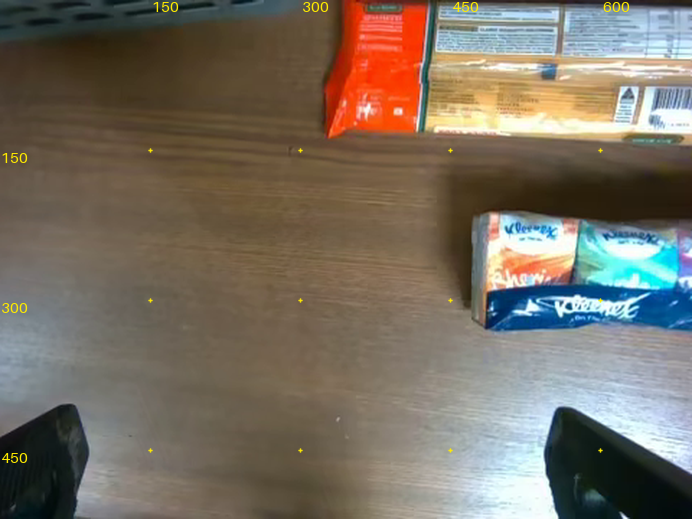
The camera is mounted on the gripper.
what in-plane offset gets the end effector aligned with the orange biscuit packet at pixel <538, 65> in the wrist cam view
13.9 cm to the right, 6.0 cm up
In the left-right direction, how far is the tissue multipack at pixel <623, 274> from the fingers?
17.2 cm to the right
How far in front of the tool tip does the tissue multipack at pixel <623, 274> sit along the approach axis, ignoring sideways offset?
16.4 cm
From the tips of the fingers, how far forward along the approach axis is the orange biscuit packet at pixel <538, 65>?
24.9 cm
